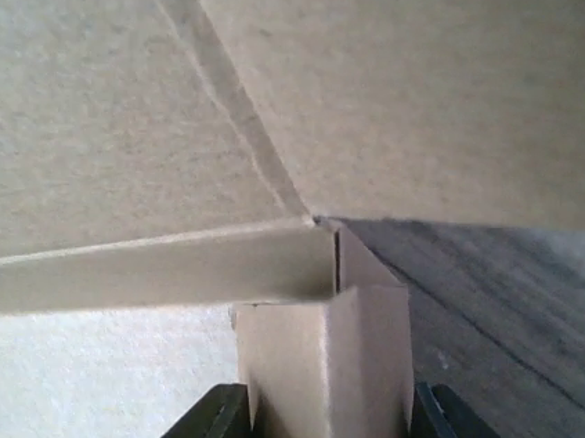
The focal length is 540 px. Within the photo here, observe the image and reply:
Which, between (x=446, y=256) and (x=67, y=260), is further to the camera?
(x=67, y=260)

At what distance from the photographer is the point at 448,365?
12.5cm

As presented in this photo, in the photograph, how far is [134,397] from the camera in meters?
0.143

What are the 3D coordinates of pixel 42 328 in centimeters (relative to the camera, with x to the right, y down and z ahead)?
(-7.2, 3.2, 15.9)

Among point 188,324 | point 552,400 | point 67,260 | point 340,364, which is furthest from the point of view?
point 67,260

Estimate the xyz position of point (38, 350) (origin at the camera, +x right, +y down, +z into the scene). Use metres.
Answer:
(-0.073, 0.038, 0.158)

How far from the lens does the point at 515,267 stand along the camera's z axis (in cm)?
12.5

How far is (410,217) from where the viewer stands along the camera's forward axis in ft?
0.446

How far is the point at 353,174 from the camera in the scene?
0.139 meters

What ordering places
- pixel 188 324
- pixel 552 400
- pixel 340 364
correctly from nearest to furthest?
pixel 340 364 < pixel 552 400 < pixel 188 324

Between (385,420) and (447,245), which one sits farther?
(447,245)

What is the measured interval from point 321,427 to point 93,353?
0.348 ft

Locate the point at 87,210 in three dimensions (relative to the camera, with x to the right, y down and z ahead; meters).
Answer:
(-0.060, -0.002, 0.161)

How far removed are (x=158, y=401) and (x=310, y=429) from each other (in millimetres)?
86

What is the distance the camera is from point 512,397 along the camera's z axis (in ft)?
0.391

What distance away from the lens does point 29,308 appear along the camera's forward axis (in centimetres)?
16.4

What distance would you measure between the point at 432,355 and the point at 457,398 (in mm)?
48

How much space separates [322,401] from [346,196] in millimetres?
84

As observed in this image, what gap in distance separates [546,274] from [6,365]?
5.95 inches

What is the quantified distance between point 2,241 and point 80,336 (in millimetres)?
45

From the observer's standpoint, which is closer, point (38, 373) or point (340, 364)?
point (340, 364)

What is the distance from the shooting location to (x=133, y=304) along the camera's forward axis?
0.490 ft

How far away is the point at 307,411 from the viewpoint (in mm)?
67
